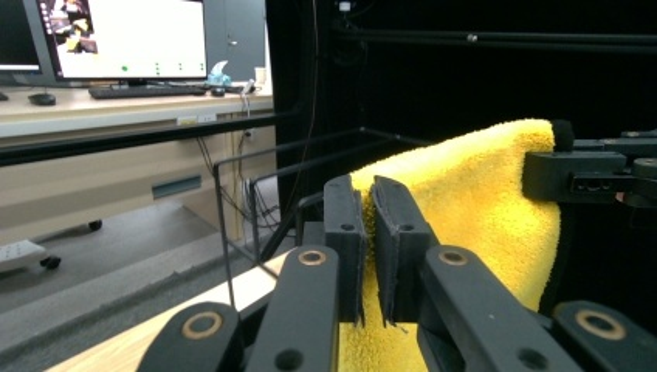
**Question:** Is the point at (392, 34) out past 200 centimetres from the camera? (yes/no)
**Answer:** no

**Question:** Is the point at (48, 107) out past 200 centimetres from the camera? (yes/no)
**Answer:** no

**Question:** Is the point at (45, 323) out past 50 centimetres from the camera? (yes/no)
**Answer:** yes

